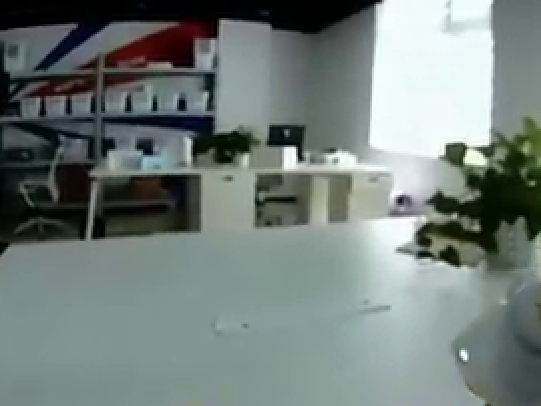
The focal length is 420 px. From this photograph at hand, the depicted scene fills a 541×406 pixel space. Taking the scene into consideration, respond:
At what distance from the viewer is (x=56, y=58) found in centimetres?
499.6

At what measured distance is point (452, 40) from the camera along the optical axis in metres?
3.352

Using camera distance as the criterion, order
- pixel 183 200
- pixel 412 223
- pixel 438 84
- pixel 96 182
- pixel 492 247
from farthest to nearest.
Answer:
1. pixel 183 200
2. pixel 438 84
3. pixel 96 182
4. pixel 412 223
5. pixel 492 247

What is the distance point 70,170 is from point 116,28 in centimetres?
206.4

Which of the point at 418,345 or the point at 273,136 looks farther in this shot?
the point at 273,136

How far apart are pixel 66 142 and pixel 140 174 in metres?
2.547

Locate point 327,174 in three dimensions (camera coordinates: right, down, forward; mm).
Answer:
(444, -228, 3292)

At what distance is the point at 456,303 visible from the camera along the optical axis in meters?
0.711

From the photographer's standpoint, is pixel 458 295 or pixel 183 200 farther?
pixel 183 200

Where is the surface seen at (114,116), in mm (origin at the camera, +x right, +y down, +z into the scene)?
(-1981, -1113, 5026)

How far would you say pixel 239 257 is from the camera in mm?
981

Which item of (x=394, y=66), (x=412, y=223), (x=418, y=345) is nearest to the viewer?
(x=418, y=345)

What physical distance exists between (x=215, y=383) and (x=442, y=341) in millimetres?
338

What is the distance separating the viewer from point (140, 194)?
4599mm

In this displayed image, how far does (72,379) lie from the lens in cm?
44.8

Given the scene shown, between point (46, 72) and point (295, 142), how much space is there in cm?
353.6

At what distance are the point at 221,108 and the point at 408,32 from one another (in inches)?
104.58

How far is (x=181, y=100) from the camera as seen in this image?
5302 mm

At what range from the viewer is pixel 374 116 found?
456.0 centimetres

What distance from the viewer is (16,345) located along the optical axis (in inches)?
20.03

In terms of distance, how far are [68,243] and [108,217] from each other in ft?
11.855

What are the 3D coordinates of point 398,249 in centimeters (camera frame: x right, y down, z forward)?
(33.5, 12.0, 106.2)

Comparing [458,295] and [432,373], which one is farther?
[458,295]
